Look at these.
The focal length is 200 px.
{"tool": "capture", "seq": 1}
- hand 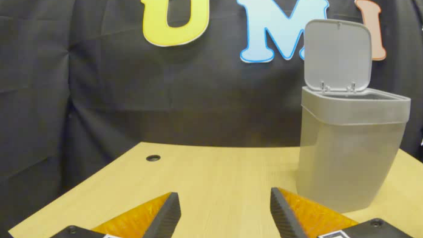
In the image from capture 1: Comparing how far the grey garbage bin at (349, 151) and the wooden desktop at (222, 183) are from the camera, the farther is the wooden desktop.
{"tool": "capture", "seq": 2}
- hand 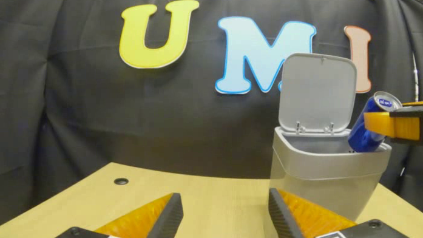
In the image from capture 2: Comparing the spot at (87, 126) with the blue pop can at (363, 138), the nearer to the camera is the blue pop can at (363, 138).
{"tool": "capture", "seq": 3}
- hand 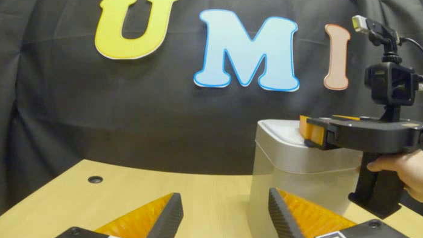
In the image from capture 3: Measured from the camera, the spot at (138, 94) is 72.9 centimeters away.
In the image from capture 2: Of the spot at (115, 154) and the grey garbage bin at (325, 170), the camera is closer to the grey garbage bin at (325, 170).
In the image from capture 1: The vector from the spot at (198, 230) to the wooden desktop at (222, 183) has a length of 22.9 centimeters.
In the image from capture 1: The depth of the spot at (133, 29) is 81.0 centimeters.
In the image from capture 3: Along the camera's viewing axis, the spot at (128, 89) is 72.3 centimeters out.
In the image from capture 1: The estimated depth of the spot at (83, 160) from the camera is 107.9 centimeters.
